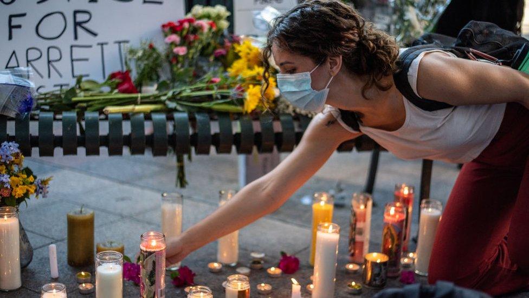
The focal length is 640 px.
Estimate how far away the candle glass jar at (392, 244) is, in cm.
254.5
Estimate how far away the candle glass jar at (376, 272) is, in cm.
240.6
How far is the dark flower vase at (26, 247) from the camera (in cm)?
240.2
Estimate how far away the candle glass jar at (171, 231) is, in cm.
250.8
